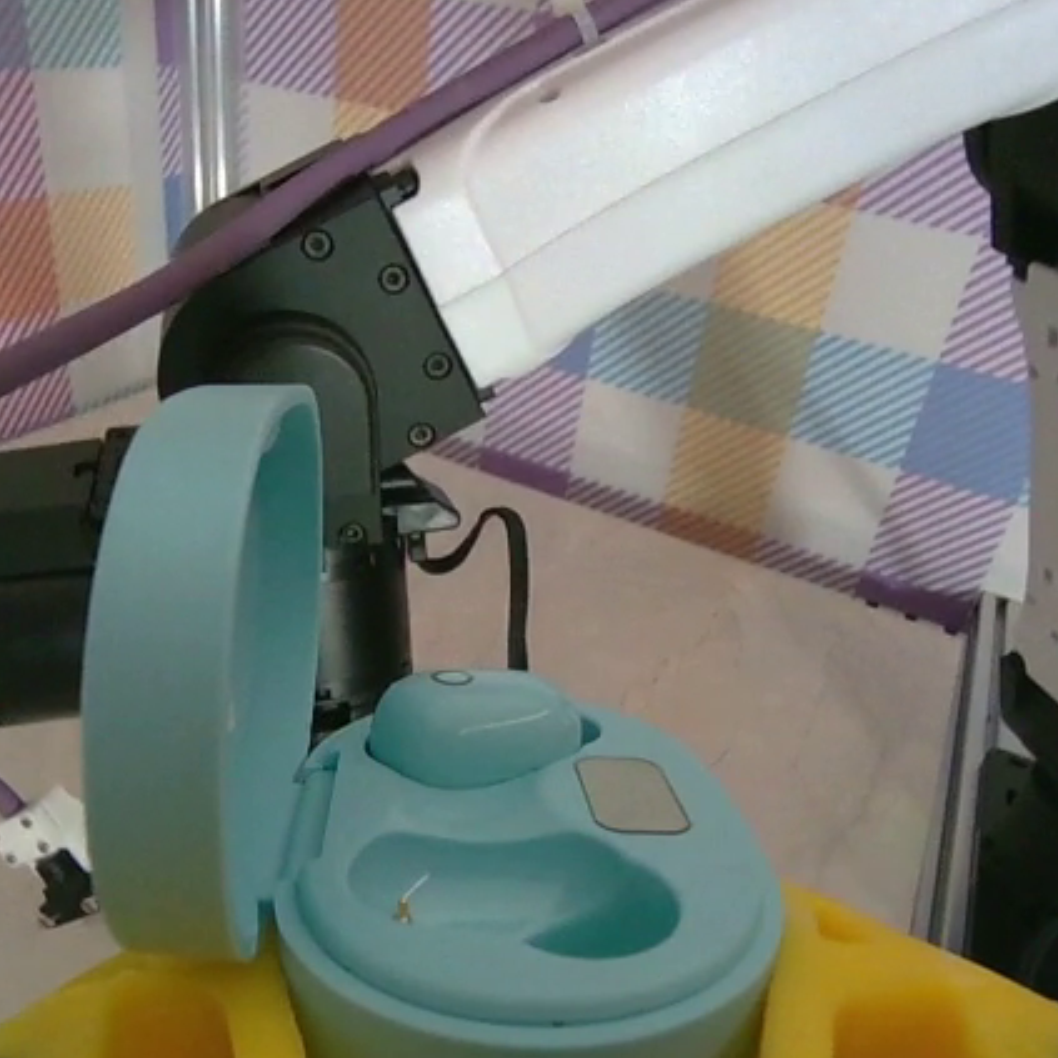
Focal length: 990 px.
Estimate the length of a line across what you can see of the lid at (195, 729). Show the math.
True span ≈ 3.7 cm
Edges: (181, 953), (218, 389)
Span in pixels = √((218 − 181)² + (953 − 389)²) = 565 px
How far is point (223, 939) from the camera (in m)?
0.061
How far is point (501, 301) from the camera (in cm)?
21.9
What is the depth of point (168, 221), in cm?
88.0
